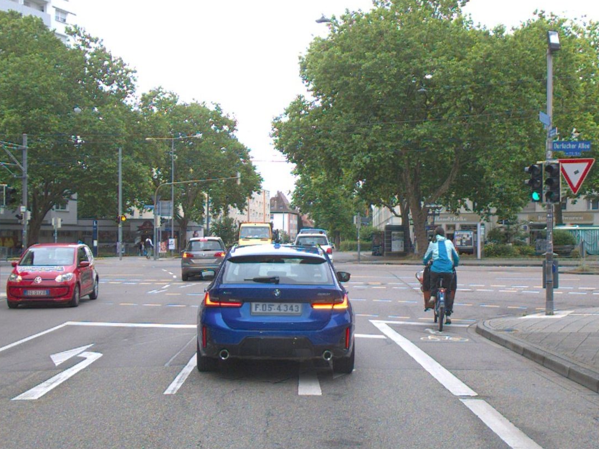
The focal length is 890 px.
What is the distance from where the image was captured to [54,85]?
7684 centimetres

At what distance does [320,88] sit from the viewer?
64.0 meters

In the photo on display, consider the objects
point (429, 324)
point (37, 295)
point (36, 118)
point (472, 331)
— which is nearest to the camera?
point (472, 331)

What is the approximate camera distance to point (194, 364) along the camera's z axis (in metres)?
11.0

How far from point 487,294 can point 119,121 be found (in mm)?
58421

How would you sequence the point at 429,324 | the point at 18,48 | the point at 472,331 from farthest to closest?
the point at 18,48 > the point at 429,324 > the point at 472,331

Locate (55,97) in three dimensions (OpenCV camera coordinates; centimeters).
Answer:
(-2104, -1039, 7699)

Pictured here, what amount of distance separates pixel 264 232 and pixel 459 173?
1040 inches

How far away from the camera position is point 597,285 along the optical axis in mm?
27773

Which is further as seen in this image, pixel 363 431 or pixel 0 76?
pixel 0 76

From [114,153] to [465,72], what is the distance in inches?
1399

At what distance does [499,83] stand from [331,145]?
1224 cm

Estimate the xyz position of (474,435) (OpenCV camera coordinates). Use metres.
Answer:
(1.42, 1.63, 7.14)

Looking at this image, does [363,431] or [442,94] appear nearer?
[363,431]

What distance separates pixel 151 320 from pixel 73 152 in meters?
65.2

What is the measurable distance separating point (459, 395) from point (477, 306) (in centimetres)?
1303

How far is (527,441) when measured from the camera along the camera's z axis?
690 cm

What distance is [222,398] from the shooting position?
870 cm

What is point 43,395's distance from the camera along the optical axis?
355 inches

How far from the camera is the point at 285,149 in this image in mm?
63173

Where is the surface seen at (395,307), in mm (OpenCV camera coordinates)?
(2296, 1884, 21061)

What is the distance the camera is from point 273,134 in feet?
215

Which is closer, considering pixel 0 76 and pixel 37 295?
pixel 37 295
